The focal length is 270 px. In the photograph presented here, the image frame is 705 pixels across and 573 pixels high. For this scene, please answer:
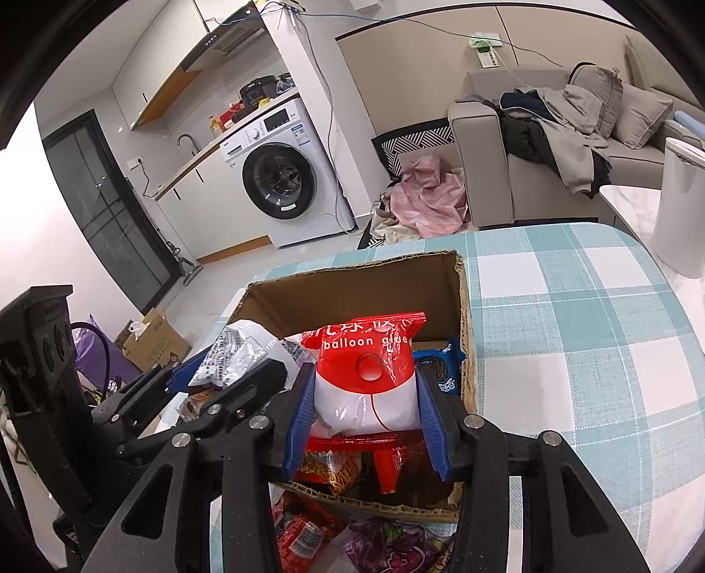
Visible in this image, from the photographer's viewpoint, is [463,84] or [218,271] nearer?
[463,84]

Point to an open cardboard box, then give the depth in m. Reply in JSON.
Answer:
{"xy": [366, 287], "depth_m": 0.245}

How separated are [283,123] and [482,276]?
5.751 feet

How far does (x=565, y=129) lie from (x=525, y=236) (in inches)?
44.77

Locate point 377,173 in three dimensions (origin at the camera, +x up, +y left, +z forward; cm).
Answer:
(103.3, -9.1, 193.6)

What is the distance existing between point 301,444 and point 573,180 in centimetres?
139.5

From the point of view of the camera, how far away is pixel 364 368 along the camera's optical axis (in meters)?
0.111

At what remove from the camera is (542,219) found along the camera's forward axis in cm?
122.2

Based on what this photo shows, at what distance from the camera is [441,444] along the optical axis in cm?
7.1

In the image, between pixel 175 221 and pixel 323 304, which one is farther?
pixel 175 221

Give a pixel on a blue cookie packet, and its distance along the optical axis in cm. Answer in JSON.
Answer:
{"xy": [445, 370], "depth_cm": 22.4}

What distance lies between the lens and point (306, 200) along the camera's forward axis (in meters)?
1.816

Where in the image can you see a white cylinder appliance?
(683, 199)

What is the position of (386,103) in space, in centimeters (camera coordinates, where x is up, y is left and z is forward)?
(156.0, -16.1, 166.6)

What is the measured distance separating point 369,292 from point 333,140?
1.702 m

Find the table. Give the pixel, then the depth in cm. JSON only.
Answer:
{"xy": [573, 309], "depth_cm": 24.8}

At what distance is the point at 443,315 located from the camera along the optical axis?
0.812 ft

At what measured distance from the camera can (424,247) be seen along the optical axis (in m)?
0.440

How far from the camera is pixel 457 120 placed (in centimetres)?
103.1

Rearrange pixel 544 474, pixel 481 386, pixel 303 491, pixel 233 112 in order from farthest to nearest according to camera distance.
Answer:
1. pixel 233 112
2. pixel 481 386
3. pixel 303 491
4. pixel 544 474

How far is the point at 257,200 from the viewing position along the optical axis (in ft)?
5.941
